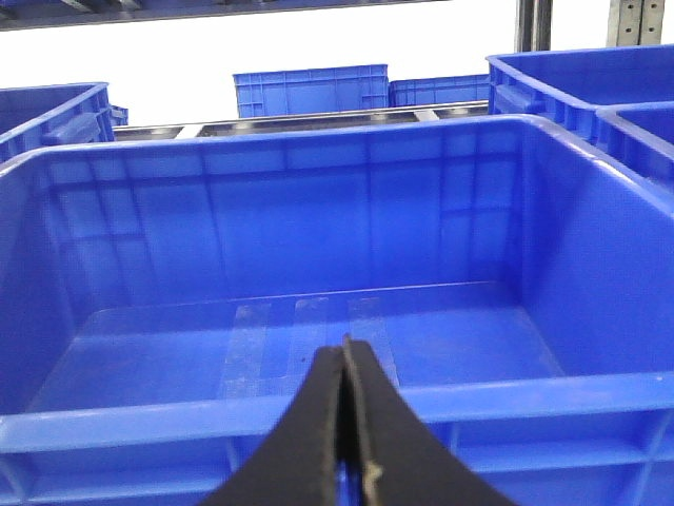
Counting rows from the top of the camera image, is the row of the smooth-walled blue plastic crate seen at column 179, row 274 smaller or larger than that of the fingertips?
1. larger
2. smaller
2
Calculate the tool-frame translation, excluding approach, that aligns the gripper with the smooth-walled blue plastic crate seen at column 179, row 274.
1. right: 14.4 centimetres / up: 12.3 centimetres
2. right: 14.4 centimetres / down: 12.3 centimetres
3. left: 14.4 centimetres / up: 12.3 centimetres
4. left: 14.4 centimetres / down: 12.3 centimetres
4
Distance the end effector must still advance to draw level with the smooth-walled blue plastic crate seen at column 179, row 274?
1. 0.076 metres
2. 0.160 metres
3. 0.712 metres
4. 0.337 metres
4
